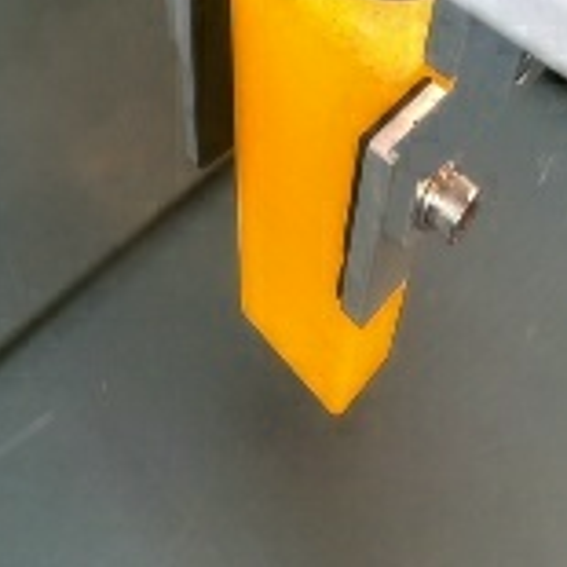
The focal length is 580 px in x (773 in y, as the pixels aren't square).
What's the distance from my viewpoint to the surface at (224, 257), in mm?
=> 250 millimeters
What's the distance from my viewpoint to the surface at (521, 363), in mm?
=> 226 millimeters
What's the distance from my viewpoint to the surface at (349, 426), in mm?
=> 212 millimeters
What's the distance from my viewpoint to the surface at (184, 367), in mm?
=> 223 millimeters
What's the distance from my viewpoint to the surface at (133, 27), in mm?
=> 245 millimeters
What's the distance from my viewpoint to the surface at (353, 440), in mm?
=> 209 millimeters
